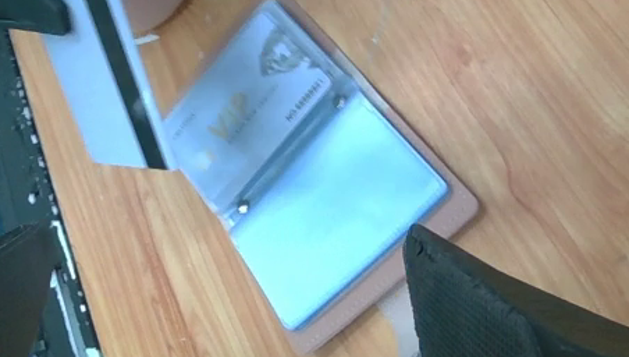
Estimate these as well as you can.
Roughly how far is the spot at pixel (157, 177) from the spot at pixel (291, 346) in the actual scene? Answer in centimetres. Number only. 12.5
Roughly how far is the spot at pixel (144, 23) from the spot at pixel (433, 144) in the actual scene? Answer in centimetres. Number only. 18.1
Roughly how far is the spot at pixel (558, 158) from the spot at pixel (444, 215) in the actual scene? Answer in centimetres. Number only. 4.8
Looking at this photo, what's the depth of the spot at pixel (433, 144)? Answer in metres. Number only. 0.261
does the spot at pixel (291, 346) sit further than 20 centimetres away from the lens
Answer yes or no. Yes.
